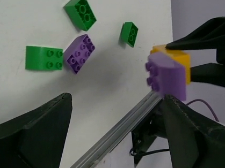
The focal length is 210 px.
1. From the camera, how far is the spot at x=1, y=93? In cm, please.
26.9 centimetres
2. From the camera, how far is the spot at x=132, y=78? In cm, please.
52.7 centimetres
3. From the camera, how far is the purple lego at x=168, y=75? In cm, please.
17.9 centimetres
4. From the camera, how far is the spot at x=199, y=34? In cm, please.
23.9 centimetres
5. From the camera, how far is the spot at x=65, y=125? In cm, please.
13.8 centimetres
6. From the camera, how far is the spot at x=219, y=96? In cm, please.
77.2 centimetres
